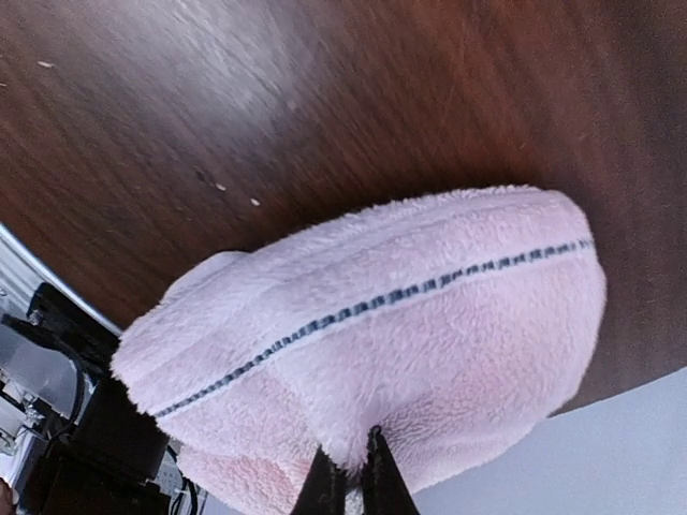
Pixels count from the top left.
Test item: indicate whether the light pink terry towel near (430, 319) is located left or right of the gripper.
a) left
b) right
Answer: b
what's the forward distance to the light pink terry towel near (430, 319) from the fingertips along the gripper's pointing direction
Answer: 8 mm
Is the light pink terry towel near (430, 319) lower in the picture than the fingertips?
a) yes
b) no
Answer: b
